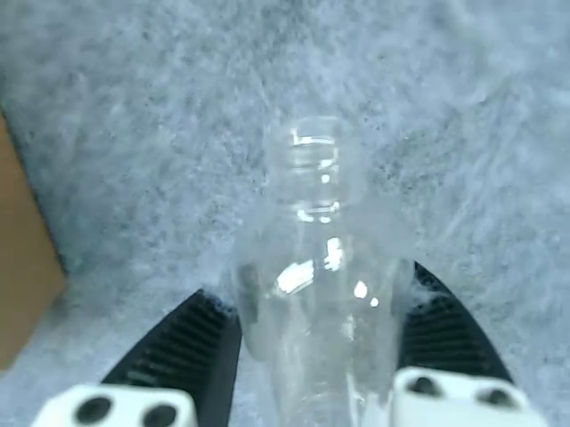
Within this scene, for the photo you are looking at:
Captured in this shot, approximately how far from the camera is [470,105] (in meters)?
0.111

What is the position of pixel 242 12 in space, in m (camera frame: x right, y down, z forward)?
(-0.010, -0.049, 0.100)

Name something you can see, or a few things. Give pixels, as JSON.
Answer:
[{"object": "clear bottle", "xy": [313, 223]}]

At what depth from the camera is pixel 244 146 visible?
0.382ft

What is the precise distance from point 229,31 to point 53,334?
12.8 centimetres

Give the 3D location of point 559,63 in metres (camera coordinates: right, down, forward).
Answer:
(0.073, -0.040, 0.106)

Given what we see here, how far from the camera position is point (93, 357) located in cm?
15.8

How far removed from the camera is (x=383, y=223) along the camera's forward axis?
12.3cm

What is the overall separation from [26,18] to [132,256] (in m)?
0.074

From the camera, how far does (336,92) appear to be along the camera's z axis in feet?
0.358

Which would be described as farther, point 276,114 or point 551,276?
point 551,276

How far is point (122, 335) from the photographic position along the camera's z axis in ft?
0.500

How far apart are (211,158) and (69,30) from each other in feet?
0.156

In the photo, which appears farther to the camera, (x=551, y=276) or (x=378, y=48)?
(x=551, y=276)

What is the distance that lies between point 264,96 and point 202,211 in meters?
0.041

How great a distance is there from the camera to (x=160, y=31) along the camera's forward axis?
0.334 feet

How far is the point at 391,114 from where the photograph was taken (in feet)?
0.368
